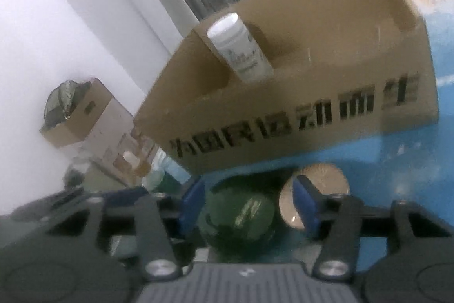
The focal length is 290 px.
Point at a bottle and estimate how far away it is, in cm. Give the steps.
Pixel: (228, 33)
Edges: (225, 60), (255, 40)
Span in the image = sqrt((255 - 225)^2 + (60 - 40)^2) = 36 px
Real span: about 5.2 cm
Distance = focal length * real span / span in the image = 290 * 5.2 / 36 = 41.9 cm
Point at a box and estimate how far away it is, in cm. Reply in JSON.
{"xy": [344, 42], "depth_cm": 41.3}
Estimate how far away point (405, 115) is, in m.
0.248
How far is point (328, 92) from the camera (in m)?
0.241
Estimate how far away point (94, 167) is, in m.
1.317
